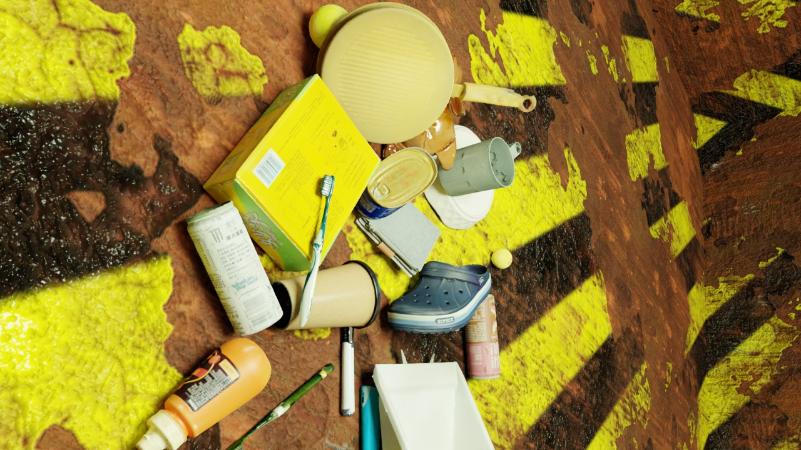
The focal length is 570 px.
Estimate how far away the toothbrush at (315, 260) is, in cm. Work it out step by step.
Opposite edges: (329, 174), (303, 327)
True span across the line of sight ≈ 18.5 cm
Span in pixels = √((329 − 303)² + (327 − 174)²) = 155 px
Distance from the camera = focal length × true span / span in pixels = 570 × 18.5 / 155 = 68.0 cm
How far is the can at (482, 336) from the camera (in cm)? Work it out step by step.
Opposite edges: (489, 294), (495, 378)
True span across the line of sight ≈ 15.1 cm
Span in pixels = √((495 − 489)² + (378 − 294)²) = 84 px
Distance from the camera = focal length × true span / span in pixels = 570 × 15.1 / 84 = 102.5 cm
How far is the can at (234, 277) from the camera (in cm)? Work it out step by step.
Opposite edges: (207, 208), (263, 330)
True span across the line of sight ≈ 15.2 cm
Span in pixels = √((263 − 207)² + (330 − 208)²) = 134 px
Distance from the camera = focal length × true span / span in pixels = 570 × 15.2 / 134 = 64.7 cm
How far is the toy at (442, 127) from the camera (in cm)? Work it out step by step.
Opposite edges: (456, 57), (383, 157)
True span across the line of sight ≈ 20.6 cm
Span in pixels = √((456 − 383)² + (157 − 57)²) = 124 px
Distance from the camera = focal length × true span / span in pixels = 570 × 20.6 / 124 = 94.7 cm
